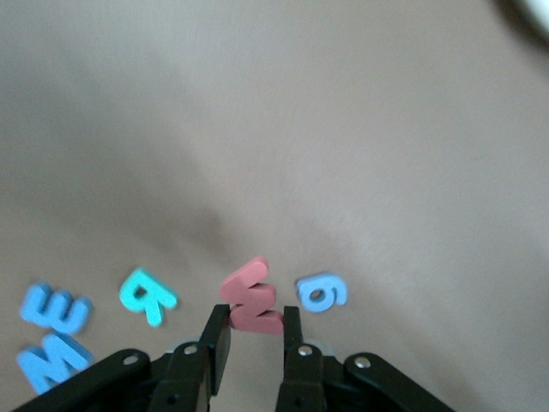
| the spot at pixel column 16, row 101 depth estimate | 20.3 centimeters |
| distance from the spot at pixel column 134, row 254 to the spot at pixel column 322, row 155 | 14.4 centimeters |
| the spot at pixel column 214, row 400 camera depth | 24.1 centimeters |
